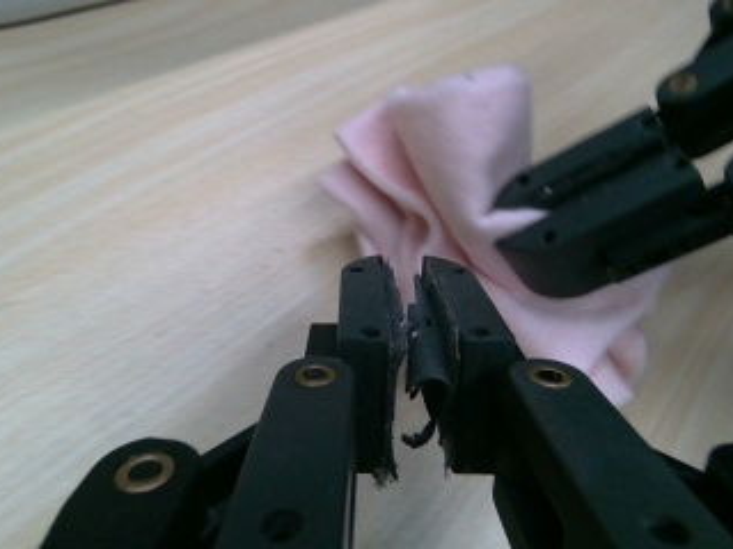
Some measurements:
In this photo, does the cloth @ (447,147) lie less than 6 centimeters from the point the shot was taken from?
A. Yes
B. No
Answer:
B
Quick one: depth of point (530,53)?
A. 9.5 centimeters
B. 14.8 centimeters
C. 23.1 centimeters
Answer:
C
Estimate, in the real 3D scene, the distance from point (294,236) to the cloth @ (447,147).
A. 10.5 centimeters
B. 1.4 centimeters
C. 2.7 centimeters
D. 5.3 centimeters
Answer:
D
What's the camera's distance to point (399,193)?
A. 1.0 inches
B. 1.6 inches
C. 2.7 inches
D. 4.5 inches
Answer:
D
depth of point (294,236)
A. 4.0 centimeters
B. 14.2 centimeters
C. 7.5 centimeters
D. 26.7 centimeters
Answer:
B
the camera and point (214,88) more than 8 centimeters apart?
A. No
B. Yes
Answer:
B
